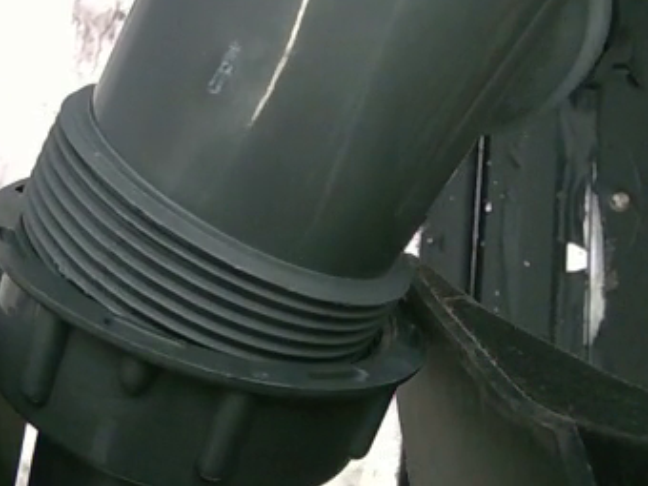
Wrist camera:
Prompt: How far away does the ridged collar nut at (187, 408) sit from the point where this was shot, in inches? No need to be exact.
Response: 4 in

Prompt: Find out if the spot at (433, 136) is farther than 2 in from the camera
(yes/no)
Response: Yes

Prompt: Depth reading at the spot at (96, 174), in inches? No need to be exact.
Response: 3 in

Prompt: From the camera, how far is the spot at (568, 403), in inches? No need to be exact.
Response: 3 in

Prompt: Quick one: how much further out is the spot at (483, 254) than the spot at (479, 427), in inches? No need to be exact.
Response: 13 in

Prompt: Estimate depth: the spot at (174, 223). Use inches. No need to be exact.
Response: 3 in

